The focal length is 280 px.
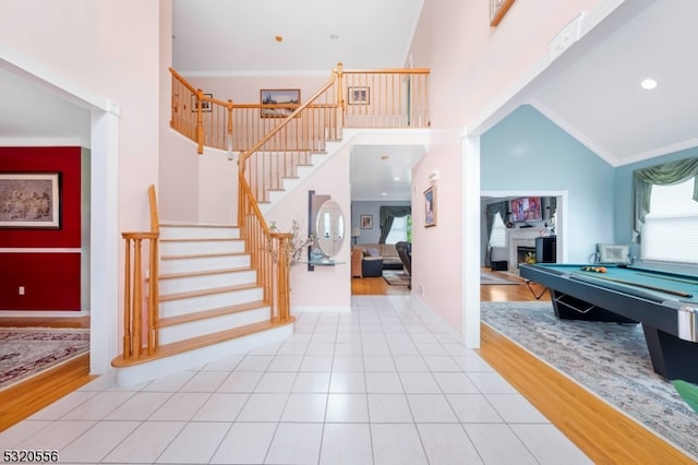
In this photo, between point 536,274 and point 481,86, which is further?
point 536,274

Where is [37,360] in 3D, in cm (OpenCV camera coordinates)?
(-300, 123, 269)

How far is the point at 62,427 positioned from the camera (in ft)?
5.83

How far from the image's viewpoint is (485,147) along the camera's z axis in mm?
5730

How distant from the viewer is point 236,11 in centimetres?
493

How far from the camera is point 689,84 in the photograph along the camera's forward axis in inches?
142

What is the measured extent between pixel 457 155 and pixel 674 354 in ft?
8.29

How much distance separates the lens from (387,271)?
9.21 meters

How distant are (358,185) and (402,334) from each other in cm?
496

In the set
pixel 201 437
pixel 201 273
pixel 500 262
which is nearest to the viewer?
pixel 201 437

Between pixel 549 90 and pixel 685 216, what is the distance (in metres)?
3.04

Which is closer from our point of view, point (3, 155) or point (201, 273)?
point (201, 273)

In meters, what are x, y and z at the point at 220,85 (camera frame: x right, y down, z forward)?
(-3.10, -3.55, 6.75)

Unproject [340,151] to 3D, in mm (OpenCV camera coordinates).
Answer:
(-132, -1315, 4516)

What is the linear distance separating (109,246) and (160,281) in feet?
2.05

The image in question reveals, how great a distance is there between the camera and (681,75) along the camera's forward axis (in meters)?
3.54

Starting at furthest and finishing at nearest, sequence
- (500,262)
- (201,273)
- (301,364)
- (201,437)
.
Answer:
(500,262) > (201,273) > (301,364) > (201,437)

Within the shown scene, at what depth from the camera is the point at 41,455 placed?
1.56 metres

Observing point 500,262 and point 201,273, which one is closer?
point 201,273

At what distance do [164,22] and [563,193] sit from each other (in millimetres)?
7465

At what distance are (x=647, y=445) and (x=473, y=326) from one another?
1473 mm

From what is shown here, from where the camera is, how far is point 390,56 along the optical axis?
21.0 ft

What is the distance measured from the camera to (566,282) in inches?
122
